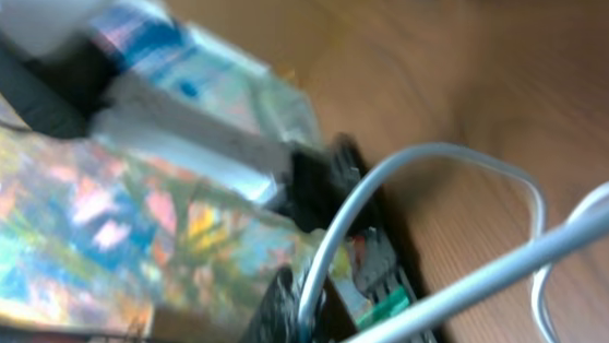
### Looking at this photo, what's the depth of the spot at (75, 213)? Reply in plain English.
The spot at (75, 213) has a depth from the camera of 1.179m.

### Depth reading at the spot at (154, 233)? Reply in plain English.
In camera coordinates, the spot at (154, 233) has a depth of 1.272m.

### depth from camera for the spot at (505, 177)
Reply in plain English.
From the lens, the spot at (505, 177) is about 0.358m away.

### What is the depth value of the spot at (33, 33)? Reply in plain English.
Relative to the camera, the spot at (33, 33) sits at a depth of 0.252m.

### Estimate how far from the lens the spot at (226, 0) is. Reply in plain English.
The estimated depth of the spot at (226, 0) from the camera is 0.824m.

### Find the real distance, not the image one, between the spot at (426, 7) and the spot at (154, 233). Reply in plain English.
The vector from the spot at (426, 7) to the spot at (154, 233) has a length of 1.127m.

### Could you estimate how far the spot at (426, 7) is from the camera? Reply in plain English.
In this image, the depth of the spot at (426, 7) is roughly 0.604m.

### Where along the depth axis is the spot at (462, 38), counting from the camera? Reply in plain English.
Looking through the camera, the spot at (462, 38) is about 0.494m away.

